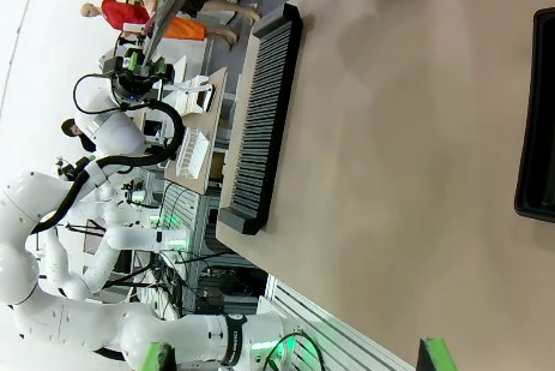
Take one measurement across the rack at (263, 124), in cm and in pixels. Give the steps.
Real size ≈ 47.1 cm
Edges: (240, 232), (283, 7)
Apparent size = √((283 - 240)² + (232 - 7)²) = 229 px
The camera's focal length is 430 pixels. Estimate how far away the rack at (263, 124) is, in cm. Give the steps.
Depth = focal length · real size / apparent size = 430 · 47.1 / 229 = 88.4 cm
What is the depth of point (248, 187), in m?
0.910
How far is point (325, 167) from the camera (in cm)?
68.8
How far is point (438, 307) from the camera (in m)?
0.438
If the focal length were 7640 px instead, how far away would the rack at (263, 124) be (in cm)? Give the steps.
Depth = focal length · real size / apparent size = 7640 · 47.1 / 229 = 1571.4 cm
